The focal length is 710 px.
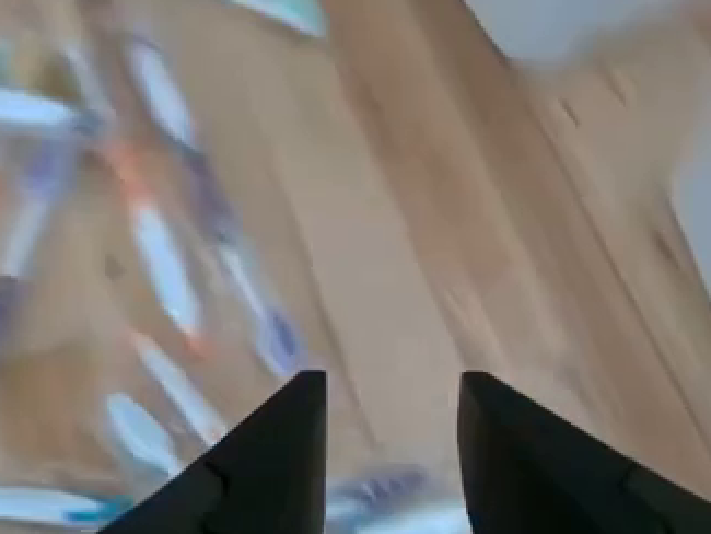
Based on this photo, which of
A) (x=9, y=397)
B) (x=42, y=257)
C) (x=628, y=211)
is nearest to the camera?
(x=9, y=397)

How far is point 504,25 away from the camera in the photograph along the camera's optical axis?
0.327 m

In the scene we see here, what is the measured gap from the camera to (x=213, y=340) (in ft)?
0.920

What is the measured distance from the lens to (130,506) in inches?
9.90

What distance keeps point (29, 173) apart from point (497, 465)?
275mm

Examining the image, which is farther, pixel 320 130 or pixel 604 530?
pixel 320 130

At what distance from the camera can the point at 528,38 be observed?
322 millimetres

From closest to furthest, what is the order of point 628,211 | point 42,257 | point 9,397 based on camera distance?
point 9,397 < point 42,257 < point 628,211

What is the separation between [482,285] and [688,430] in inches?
3.82

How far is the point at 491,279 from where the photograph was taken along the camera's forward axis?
299 mm

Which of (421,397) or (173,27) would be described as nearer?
(421,397)

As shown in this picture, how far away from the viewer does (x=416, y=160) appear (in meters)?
0.318

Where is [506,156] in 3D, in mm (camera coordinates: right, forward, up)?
(67, 322, 49)

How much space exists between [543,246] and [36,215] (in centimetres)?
21.6

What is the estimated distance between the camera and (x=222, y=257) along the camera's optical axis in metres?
0.293

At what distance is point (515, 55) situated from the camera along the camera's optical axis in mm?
337

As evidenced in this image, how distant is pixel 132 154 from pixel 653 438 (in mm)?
244

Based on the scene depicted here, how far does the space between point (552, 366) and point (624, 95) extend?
13.9cm

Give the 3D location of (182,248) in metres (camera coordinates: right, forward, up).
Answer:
(-0.072, 0.293, 0.008)

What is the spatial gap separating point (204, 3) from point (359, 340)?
0.184 metres

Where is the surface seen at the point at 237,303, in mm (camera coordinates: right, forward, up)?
(-48, 287, -15)

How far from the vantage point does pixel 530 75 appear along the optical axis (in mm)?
338
